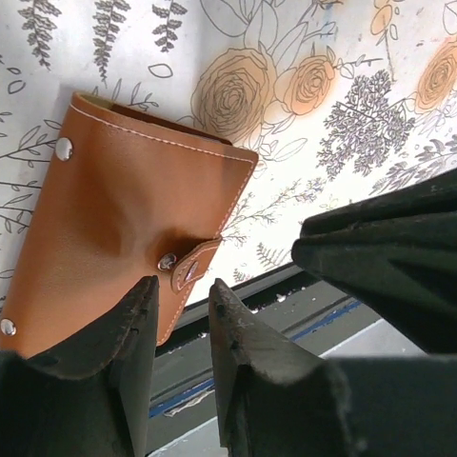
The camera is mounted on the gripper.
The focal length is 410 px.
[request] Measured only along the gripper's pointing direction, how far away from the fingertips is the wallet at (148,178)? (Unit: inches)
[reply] The wallet at (148,178): 0.7 in.
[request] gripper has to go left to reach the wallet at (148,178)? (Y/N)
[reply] Y
